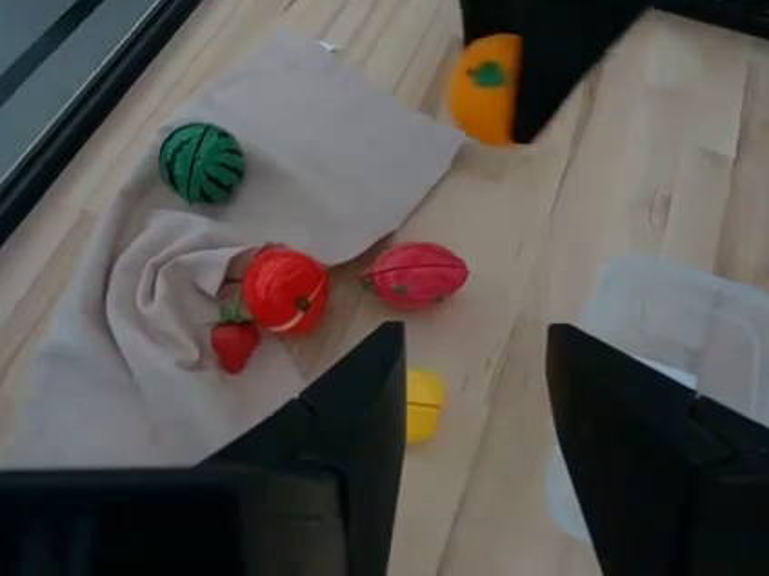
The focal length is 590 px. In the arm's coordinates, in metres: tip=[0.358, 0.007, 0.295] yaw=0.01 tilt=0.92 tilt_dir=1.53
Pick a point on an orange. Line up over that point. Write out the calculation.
Orange: pixel (486, 89)
Where the gripper would land: (409, 544)
Error right in the image: about 0.021 m
Error up in the image: about 0.153 m
Image right, in the arm's axes = (cos(yaw), sin(yaw)) = (cos(0.01), sin(0.01)) = (1.000, 0.010)
Image up, in the arm's axes = (-sin(yaw), cos(yaw)) = (-0.010, 1.000)
Move = error right * image right + error up * image up = 0.021 * (1.000, 0.010) + 0.153 * (-0.010, 1.000) = (0.019, 0.153) m
Goal = tip + move = (0.358, 0.007) + (0.019, 0.153) = (0.377, 0.160) m
Length of the move = sqrt(0.019^2 + 0.153^2) = 0.154 m
Lined up to begin with (within 0.02 m)? 0.154 >= 0.02, so no
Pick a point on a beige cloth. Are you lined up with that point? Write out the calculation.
Beige cloth: pixel (297, 160)
Where the gripper would land: (409, 544)
Error right in the image: about -0.098 m
Error up in the image: about 0.281 m
Image right, in the arm's axes = (cos(yaw), sin(yaw)) = (cos(0.01), sin(0.01)) = (1.000, 0.010)
Image up, in the arm's axes = (-sin(yaw), cos(yaw)) = (-0.010, 1.000)
Move = error right * image right + error up * image up = -0.098 * (1.000, 0.010) + 0.281 * (-0.010, 1.000) = (-0.101, 0.280) m
Goal = tip + move = (0.358, 0.007) + (-0.101, 0.280) = (0.257, 0.287) m
Length of the move = sqrt((-0.101)^2 + 0.280^2) = 0.298 m
Lined up (within 0.02 m)? 0.298 >= 0.02, so no
